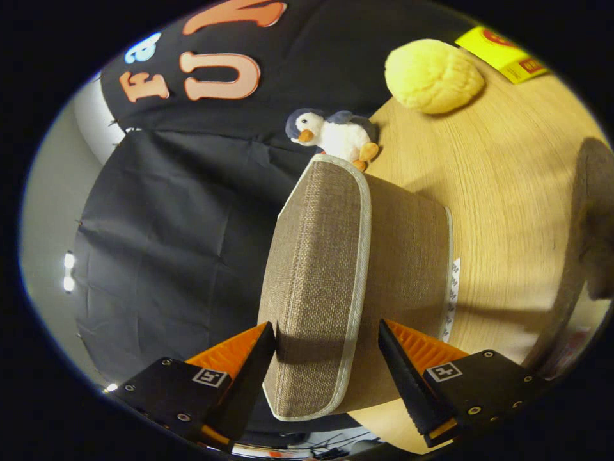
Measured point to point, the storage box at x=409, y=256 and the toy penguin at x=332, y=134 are 359 mm apart.
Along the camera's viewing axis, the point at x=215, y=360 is 84 mm out.
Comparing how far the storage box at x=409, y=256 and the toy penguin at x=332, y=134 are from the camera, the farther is the toy penguin.
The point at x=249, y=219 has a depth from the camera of 906 mm.
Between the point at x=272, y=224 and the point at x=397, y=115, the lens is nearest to the point at x=397, y=115.
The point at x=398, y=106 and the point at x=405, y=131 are 98 mm apart.
